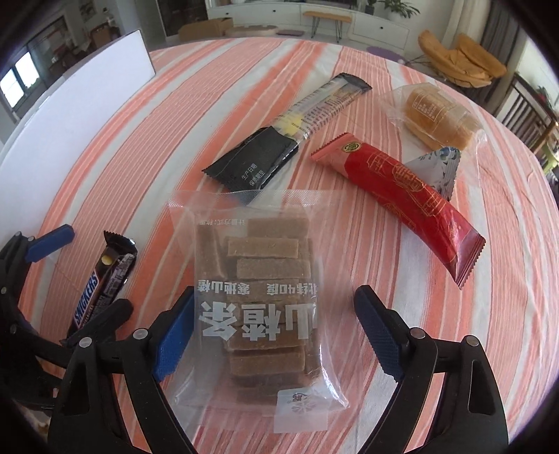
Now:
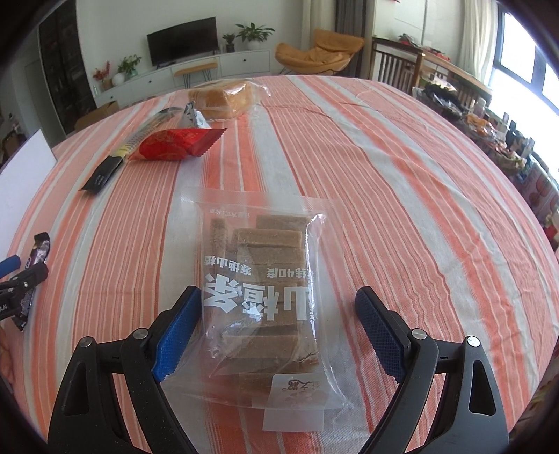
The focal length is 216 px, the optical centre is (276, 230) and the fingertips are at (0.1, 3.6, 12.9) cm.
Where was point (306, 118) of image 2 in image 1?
[504, 211]
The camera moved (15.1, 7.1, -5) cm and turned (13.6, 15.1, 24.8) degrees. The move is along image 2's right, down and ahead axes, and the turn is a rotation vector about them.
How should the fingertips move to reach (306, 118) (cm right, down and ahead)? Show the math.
Match in image 1: (504, 211)
Lens distortion: too large to triangulate
Estimated depth: about 25.8 cm
Right of the camera: about 4.0 cm
Down from the camera: about -14.9 cm
From the fingertips = (right, down, depth) - fingertips = (4.0, -14.9, 25.8) - (0.1, 3.6, 12.9) = (3.9, -18.5, 12.9) cm
Would closing now pinch that exact spot? no
